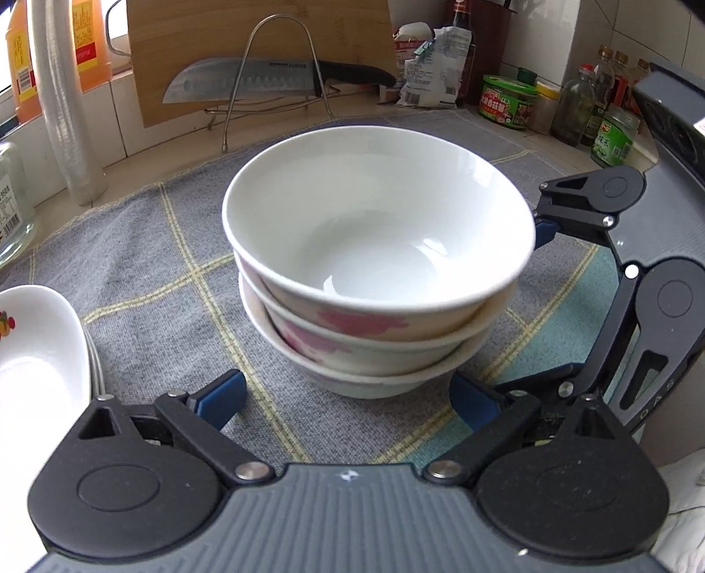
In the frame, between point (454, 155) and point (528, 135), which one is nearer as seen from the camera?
point (454, 155)

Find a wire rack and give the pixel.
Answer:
(264,79)

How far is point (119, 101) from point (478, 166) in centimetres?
40.0

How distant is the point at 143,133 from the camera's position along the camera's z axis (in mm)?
321

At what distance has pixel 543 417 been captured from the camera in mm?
88

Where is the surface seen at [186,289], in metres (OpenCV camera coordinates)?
(-0.102, -0.005, 0.189)

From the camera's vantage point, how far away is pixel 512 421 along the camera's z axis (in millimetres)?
80

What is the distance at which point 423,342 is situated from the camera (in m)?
0.089

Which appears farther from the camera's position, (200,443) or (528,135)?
(528,135)

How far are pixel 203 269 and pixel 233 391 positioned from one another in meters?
0.100

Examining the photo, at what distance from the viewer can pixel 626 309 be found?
0.103 meters

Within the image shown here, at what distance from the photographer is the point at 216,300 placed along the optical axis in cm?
18.5

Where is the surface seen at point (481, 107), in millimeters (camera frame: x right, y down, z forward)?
(236, -336, 478)

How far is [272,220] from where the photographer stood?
0.134 m

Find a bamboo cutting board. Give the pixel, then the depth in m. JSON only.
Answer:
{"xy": [198, 33], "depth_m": 0.232}

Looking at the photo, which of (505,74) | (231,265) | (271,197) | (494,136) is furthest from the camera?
(505,74)

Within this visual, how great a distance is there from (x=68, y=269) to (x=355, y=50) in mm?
418

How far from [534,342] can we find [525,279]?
58mm

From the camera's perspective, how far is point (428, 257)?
0.491 feet
